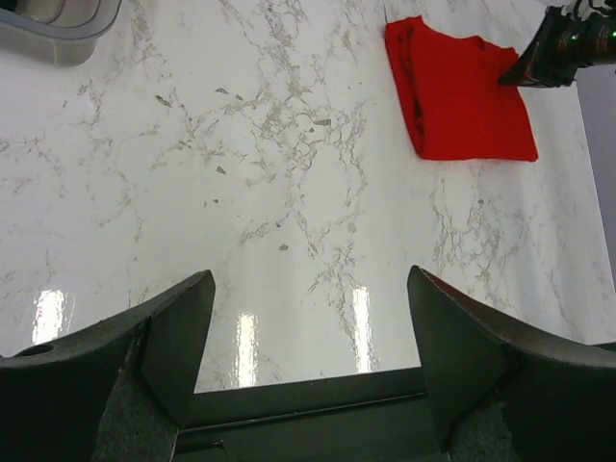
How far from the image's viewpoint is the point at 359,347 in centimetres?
42.8

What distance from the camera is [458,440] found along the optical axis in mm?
99

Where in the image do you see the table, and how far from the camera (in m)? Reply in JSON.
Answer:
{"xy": [308, 319], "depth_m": 0.406}

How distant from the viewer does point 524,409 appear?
68 millimetres

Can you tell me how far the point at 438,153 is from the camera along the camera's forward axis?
539mm

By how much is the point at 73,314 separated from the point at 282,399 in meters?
0.207

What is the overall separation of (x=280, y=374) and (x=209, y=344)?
0.080m

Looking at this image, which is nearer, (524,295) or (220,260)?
(220,260)

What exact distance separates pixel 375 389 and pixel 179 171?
320 millimetres

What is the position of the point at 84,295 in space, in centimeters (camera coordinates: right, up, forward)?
(-19.3, -5.3, 31.5)

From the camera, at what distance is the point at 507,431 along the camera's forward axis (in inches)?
2.92

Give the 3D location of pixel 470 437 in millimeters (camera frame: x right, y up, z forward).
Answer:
(38, -50, 91)

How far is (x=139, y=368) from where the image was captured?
0.086 m

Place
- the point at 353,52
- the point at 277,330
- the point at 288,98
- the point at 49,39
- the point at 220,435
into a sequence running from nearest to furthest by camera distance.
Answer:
the point at 49,39 < the point at 220,435 < the point at 277,330 < the point at 288,98 < the point at 353,52

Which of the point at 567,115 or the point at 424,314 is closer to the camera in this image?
the point at 424,314

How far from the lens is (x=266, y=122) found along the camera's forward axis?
1.402 ft

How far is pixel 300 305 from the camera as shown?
1.326ft

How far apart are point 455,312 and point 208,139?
0.347m
